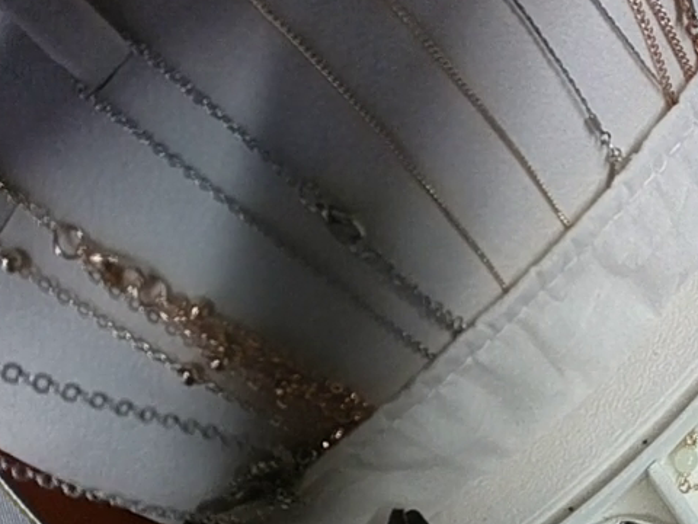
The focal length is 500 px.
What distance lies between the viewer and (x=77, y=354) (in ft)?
0.213

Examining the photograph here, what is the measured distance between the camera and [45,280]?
0.059 m

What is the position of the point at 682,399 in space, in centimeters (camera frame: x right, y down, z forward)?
(8.1, 3.2, 9.9)

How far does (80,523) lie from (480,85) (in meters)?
0.101

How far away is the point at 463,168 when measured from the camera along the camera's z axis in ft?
0.252

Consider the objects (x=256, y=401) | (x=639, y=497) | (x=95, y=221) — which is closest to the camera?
(x=95, y=221)

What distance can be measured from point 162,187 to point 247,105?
16 mm

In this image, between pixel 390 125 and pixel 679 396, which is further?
pixel 679 396

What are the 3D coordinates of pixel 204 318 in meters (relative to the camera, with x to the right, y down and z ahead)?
(-0.021, 0.008, 0.070)

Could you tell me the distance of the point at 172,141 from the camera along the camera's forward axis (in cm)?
6.0

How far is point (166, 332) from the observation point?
69 millimetres

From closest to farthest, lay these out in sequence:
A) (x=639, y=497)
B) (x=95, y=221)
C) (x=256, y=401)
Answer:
(x=95, y=221) → (x=256, y=401) → (x=639, y=497)

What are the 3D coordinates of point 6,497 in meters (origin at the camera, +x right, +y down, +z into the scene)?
(-0.057, 0.040, 0.063)

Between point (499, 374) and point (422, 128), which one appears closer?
point (422, 128)

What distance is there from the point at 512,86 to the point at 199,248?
0.054 metres

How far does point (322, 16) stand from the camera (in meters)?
0.061

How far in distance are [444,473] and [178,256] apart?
0.243 feet

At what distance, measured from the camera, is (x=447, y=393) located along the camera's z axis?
0.303ft

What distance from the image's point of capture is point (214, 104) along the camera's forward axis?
0.197 ft

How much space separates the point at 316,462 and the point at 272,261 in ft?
0.141

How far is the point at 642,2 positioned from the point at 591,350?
6.8cm

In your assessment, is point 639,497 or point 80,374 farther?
point 639,497

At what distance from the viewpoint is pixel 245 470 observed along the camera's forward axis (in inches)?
3.37
